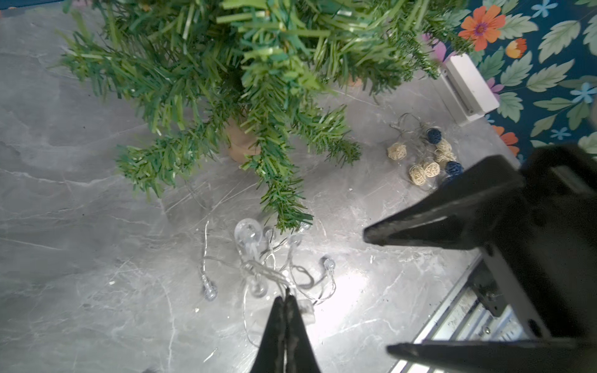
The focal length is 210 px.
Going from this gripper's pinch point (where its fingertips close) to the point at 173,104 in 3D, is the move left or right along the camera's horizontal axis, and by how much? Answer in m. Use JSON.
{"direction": "left", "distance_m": 0.076}

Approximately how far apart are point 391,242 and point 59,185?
0.382 meters

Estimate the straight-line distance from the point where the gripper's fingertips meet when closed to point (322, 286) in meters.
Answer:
0.237

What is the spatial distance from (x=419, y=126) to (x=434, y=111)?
74 millimetres

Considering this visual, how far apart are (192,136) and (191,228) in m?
0.162

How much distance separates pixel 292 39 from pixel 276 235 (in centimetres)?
25.7

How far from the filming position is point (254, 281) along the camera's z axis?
0.947ft

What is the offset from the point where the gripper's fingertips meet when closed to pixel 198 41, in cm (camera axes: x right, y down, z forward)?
(-5.0, -12.7, 2.1)

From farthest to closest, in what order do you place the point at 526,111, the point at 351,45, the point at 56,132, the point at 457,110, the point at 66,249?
the point at 526,111, the point at 457,110, the point at 56,132, the point at 66,249, the point at 351,45

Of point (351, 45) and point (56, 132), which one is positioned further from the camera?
point (56, 132)

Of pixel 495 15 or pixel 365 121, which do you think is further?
pixel 495 15

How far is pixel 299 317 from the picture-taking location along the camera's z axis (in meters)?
0.079

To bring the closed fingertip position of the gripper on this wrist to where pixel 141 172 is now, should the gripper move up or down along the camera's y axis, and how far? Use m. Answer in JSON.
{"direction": "up", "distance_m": 0.061}

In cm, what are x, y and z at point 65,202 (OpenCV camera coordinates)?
(-27.9, 1.6, 26.0)

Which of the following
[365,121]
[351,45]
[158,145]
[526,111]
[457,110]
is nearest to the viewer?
[351,45]

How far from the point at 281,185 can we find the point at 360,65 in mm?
100

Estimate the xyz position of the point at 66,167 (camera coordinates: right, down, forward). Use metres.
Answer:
(-0.289, -0.026, 0.271)

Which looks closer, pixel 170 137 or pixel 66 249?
pixel 170 137

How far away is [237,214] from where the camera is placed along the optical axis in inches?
12.18

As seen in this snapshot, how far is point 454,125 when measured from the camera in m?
0.500

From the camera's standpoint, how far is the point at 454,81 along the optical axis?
0.494 m

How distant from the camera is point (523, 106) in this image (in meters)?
0.533

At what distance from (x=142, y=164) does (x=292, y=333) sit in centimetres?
14.8

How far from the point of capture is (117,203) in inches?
10.78

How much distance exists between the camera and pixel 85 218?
0.854 ft

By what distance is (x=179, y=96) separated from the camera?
137mm

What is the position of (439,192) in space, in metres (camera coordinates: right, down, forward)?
(0.088, 0.003, 0.121)
